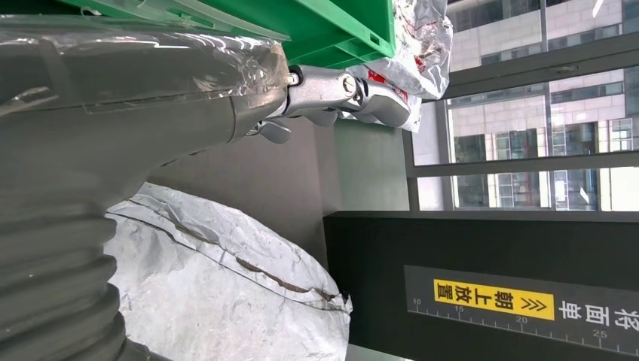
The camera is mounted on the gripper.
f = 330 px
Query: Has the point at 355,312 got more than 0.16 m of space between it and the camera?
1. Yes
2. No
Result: 1. Yes
